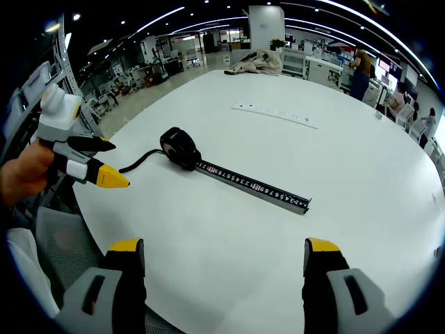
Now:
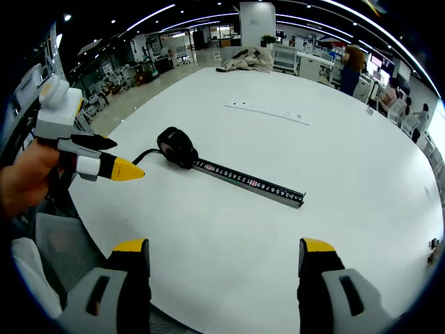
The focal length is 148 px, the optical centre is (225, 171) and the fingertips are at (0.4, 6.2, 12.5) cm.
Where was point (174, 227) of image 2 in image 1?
[173, 229]
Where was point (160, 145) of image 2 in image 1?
[163, 145]
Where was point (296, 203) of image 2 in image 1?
[301, 209]
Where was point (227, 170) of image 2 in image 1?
[229, 172]
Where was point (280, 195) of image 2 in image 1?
[284, 201]
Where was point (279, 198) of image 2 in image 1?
[283, 204]
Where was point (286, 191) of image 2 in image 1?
[291, 196]
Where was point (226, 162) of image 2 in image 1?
[229, 165]
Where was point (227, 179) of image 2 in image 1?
[229, 182]
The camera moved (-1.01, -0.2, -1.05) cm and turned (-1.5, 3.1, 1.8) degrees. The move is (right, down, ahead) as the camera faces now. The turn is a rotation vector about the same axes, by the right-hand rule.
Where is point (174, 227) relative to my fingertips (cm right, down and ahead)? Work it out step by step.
Match in image 1: (173, 229)
Lens distortion: small
With the camera's turn undone = (173, 229) rotated by (1.5, -3.1, -1.8) degrees = (166, 227)
Disparity in x = 166 - 174 = -8 px, too small to triangulate
Estimated depth ≈ 24.8 cm
Right of the camera ≈ -9.4 cm
Down from the camera ≈ 10.4 cm
Offset = (right, down, depth) - fingertips = (-9.4, 10.4, 24.8) - (0.4, 6.2, 12.5) = (-9.8, 4.2, 12.3) cm
Between the fingers? no
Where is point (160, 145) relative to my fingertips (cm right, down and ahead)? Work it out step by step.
Match in image 1: (163, 145)
Lens distortion: small
With the camera's turn undone = (163, 145) rotated by (1.5, -3.1, -1.8) degrees = (152, 142)
Disparity in x = 152 - 160 = -8 px, too small to triangulate
Estimated depth ≈ 30.4 cm
Right of the camera ≈ -14.5 cm
Down from the camera ≈ -5.9 cm
Offset = (right, down, depth) - fingertips = (-14.5, -5.9, 30.4) - (0.4, 6.2, 12.5) = (-14.9, -12.1, 17.9) cm
Between the fingers? no
